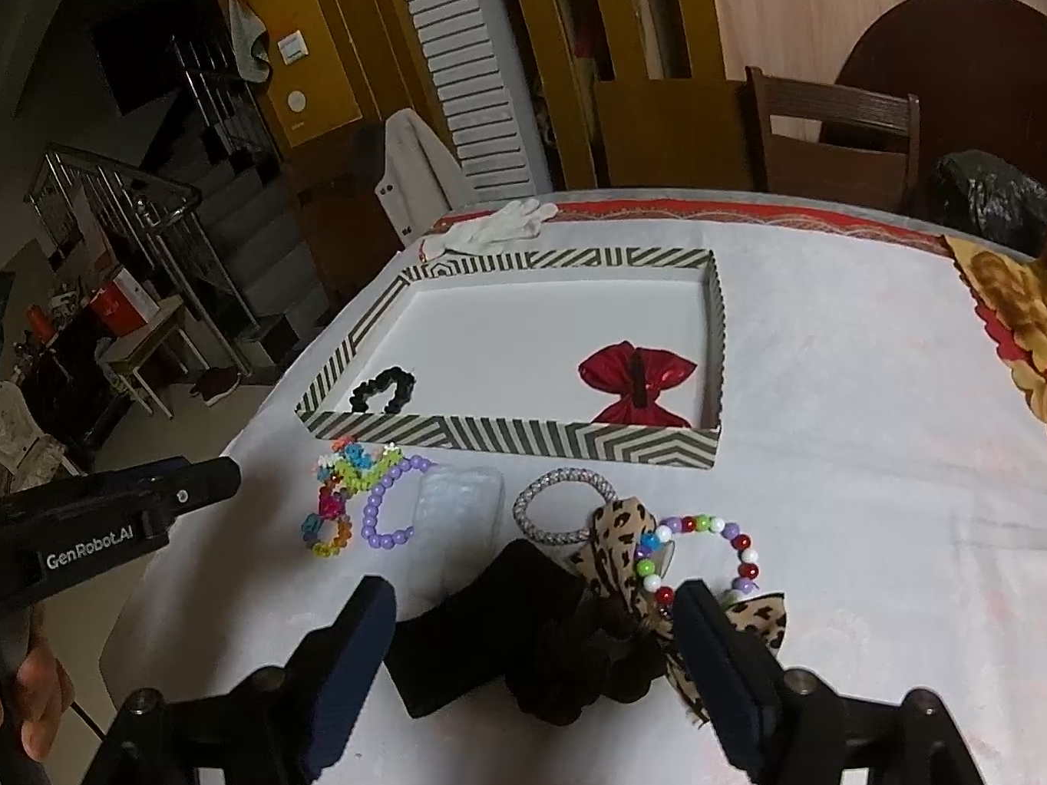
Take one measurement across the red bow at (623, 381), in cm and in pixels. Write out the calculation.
Actual span: about 7.0 cm
Opposite edges: (583, 379), (677, 385)
Span in the image = sqrt((677 - 583)^2 + (385 - 379)^2) = 94 px
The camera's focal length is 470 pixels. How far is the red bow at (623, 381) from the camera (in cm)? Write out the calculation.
Distance from the camera = focal length * actual span / span in the image = 470 * 7.0 / 94 = 35.0 cm
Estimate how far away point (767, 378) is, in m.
0.32
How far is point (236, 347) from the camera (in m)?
2.04
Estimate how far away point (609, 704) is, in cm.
20.8
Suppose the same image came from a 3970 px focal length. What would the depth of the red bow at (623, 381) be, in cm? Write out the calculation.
Distance from the camera = focal length * actual span / span in the image = 3970 * 7.0 / 94 = 295.6 cm
